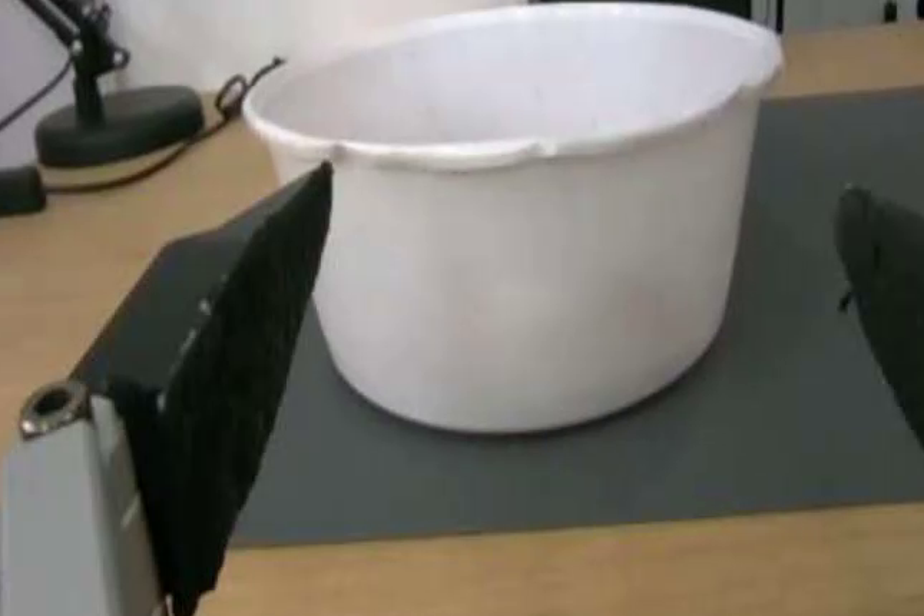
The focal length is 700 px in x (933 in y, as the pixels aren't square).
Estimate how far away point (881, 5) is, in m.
2.99
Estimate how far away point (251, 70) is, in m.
0.82
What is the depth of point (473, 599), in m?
0.21
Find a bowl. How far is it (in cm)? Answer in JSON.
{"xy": [527, 198], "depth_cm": 21.8}
